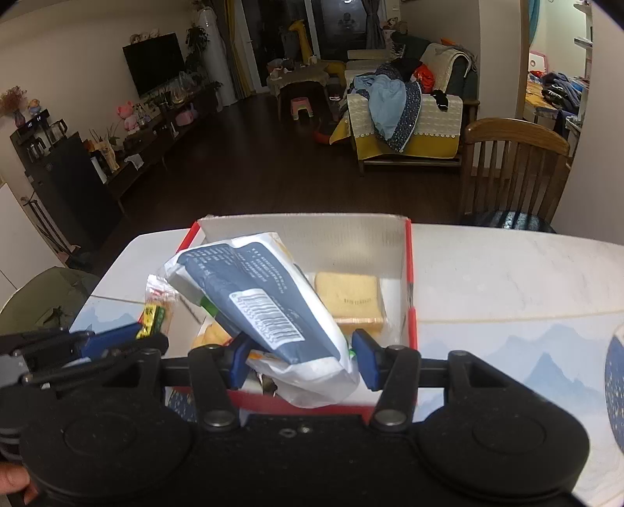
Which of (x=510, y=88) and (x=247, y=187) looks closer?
(x=510, y=88)

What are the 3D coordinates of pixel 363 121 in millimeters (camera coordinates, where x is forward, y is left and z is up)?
(1529, -333, 850)

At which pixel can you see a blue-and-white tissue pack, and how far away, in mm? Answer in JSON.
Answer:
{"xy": [257, 300], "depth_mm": 115}

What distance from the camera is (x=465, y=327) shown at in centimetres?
32.0

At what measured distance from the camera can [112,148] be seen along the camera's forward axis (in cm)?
207.4

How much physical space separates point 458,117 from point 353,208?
0.865 metres

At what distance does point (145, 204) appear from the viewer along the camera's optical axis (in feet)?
7.194

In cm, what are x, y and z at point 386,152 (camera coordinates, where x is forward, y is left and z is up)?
(167.5, -49.8, 71.7)

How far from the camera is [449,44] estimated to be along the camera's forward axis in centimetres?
143.5

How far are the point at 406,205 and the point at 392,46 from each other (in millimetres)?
2215

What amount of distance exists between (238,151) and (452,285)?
8.408ft

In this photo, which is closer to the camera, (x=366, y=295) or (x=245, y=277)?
(x=245, y=277)

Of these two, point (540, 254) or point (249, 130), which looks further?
point (249, 130)

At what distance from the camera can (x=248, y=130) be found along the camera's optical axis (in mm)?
2872

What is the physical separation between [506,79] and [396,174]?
3.411 feet

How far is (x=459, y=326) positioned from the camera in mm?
323

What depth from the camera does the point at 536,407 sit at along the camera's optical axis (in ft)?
0.158

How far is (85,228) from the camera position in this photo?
5.785 ft

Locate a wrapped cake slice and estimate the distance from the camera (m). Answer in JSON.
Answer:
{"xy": [349, 298], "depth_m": 0.320}
